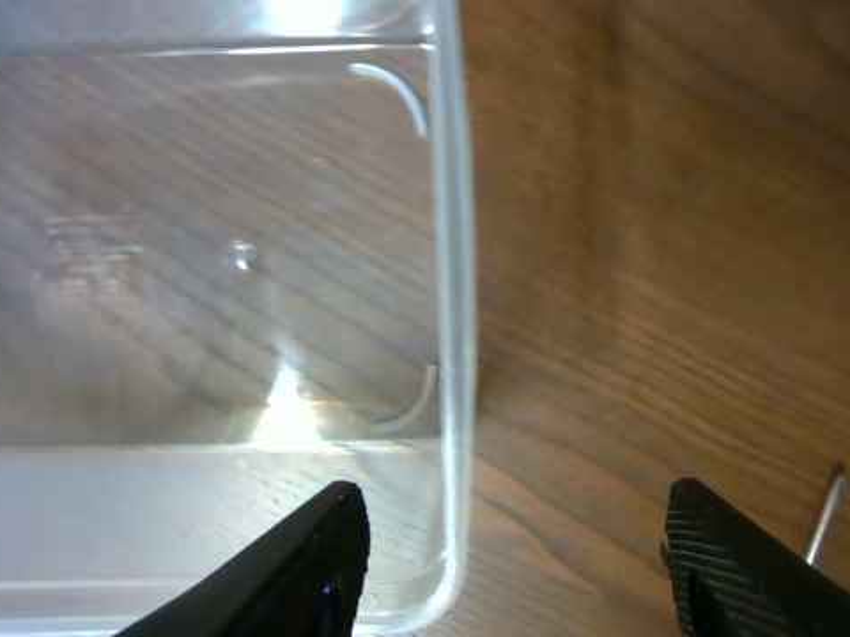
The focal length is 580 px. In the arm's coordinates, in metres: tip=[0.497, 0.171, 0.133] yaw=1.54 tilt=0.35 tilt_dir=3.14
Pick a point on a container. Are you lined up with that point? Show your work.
Container: at (211, 347)
Spot straight below the gripper: (511, 373)
Offset right in the picture: about -0.124 m
Offset up in the picture: about 0.009 m
Picture right, in the arm's axes = (cos(yaw), sin(yaw)) = (cos(1.54), sin(1.54)) = (0.031, 1.000)
Picture up, in the arm's axes = (-sin(yaw), cos(yaw)) = (-1.000, 0.031)
Move = offset right * picture right + offset up * picture up = -0.124 * (0.031, 1.000) + 0.009 * (-1.000, 0.031) = (-0.013, -0.124) m
Goal = tip + move = (0.497, 0.171) + (-0.013, -0.124) = (0.484, 0.047) m
Length of the move = sqrt((-0.013)^2 + (-0.124)^2) = 0.125 m
Lined up (within 0.02 m)? 0.125 >= 0.02, so no
